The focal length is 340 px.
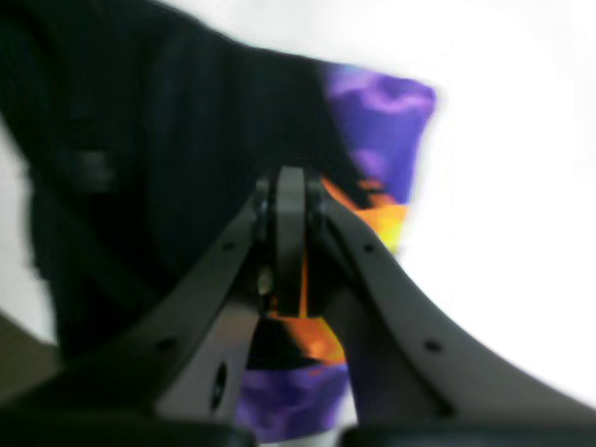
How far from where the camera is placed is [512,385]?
0.163 ft

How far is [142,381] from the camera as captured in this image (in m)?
0.050

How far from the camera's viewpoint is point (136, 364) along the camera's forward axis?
5.3 centimetres

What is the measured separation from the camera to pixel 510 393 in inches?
1.91

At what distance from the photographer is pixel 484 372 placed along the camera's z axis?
52 mm

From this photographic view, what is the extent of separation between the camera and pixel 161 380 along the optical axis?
50mm

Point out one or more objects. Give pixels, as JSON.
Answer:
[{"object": "shirt", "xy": [164, 161]}]

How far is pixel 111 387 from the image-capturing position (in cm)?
4.9

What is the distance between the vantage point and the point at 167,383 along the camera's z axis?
0.049 meters
